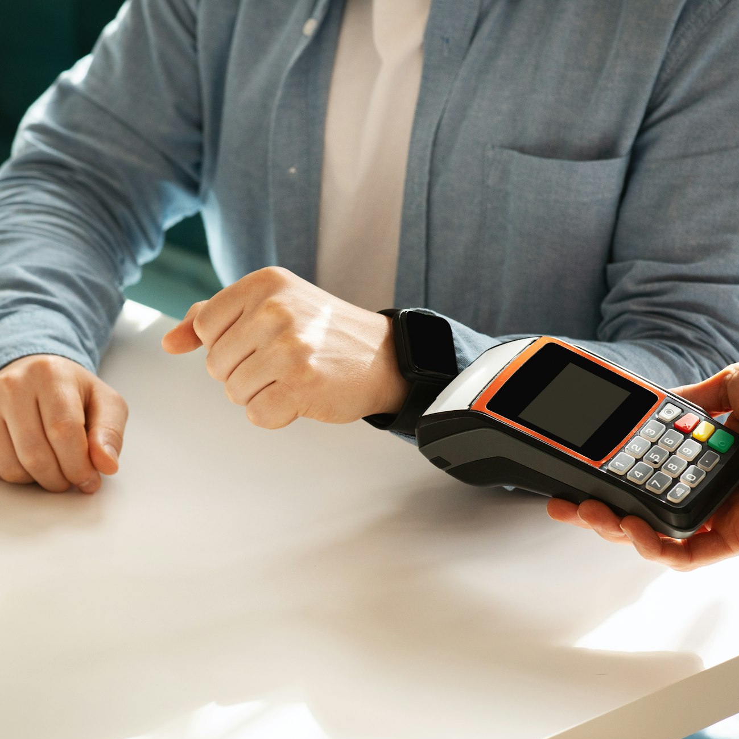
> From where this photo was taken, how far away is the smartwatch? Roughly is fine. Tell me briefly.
The camera is 78 cm from the smartwatch.
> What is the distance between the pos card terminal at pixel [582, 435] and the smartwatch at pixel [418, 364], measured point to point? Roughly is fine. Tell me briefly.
Somewhere around 10 cm.
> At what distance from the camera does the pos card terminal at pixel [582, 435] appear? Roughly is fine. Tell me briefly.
The depth is 73 cm.
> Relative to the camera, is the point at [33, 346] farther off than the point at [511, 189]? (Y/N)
N
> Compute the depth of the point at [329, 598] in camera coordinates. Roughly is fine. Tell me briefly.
It's about 70 cm away.
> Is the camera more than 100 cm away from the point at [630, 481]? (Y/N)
N
